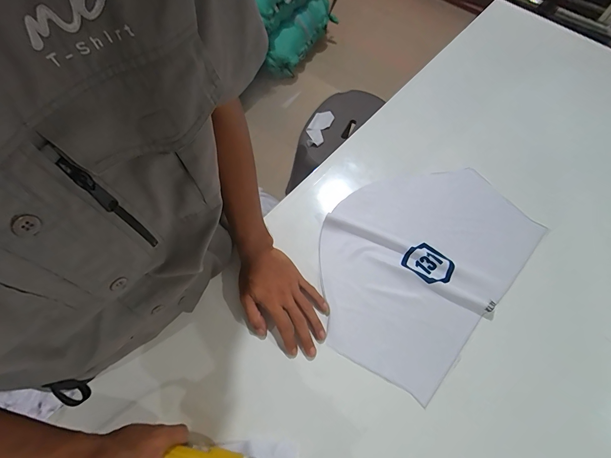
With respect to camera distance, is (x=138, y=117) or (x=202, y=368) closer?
(x=138, y=117)

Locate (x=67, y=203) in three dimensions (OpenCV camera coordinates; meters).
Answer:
(-0.160, -0.017, 0.214)

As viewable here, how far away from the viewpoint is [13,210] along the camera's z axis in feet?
0.621

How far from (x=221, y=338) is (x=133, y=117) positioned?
14.83 inches

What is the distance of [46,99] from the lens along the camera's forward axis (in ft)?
0.608

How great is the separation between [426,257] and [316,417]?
301mm

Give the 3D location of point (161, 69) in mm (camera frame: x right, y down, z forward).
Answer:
(-95, -105, 209)

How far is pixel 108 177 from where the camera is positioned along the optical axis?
0.777ft

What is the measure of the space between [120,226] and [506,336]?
102.5cm

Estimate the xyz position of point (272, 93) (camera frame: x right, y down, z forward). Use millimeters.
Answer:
(-192, -797, 1861)

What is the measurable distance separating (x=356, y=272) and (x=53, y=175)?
0.433 m

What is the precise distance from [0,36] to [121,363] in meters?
0.467

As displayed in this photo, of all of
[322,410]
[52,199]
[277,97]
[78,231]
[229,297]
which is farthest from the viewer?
[277,97]

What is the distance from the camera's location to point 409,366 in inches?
18.68

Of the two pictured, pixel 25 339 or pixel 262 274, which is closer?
pixel 25 339

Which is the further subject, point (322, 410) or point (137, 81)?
point (322, 410)

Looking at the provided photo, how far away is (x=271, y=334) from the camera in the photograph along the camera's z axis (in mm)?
502

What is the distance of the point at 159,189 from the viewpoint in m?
0.272

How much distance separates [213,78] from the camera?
9.53 inches

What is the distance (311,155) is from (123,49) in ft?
2.938

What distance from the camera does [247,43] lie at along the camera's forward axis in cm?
33.3

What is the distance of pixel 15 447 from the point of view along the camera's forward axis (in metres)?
0.293

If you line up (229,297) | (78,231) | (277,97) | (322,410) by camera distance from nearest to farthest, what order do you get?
1. (78,231)
2. (322,410)
3. (229,297)
4. (277,97)
